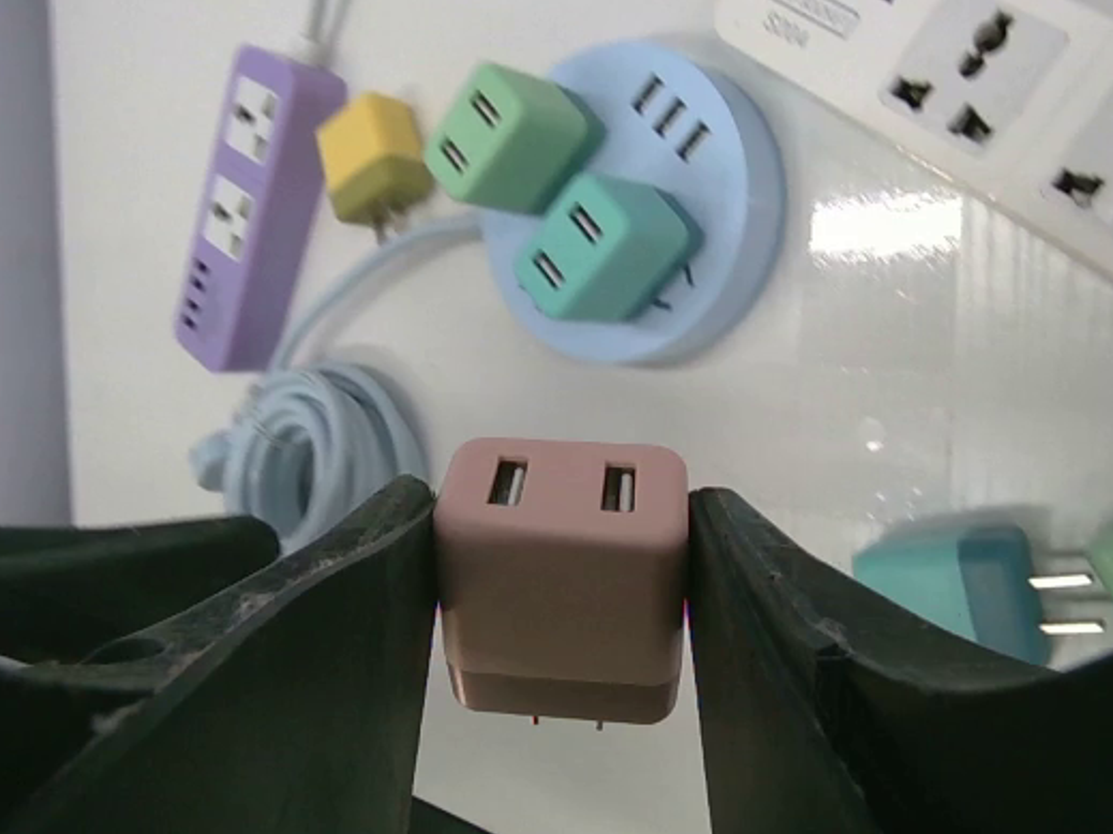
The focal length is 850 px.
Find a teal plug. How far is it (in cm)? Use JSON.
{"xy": [614, 236], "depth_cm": 23.0}
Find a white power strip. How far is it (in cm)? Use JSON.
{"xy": [1101, 133], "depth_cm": 20.0}
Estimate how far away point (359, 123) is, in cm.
35.6
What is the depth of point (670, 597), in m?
0.128
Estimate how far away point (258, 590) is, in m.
0.094
